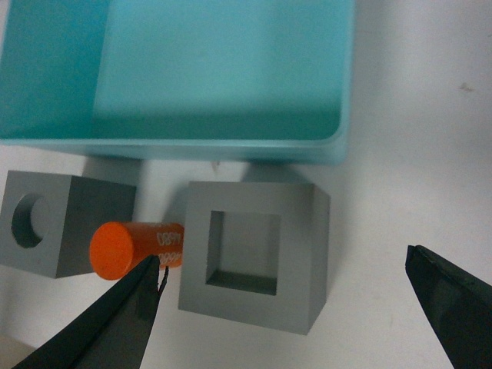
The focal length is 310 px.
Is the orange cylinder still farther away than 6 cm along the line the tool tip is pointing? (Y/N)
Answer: Y
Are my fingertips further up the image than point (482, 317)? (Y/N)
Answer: Y.
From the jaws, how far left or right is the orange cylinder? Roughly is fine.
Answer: About 10 cm left, I think.
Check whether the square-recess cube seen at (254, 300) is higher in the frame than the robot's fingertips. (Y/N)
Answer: N.
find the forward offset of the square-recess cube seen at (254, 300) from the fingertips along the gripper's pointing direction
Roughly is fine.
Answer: 5 cm ahead.
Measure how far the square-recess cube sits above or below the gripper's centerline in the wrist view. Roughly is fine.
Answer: Looks like 8 cm down.
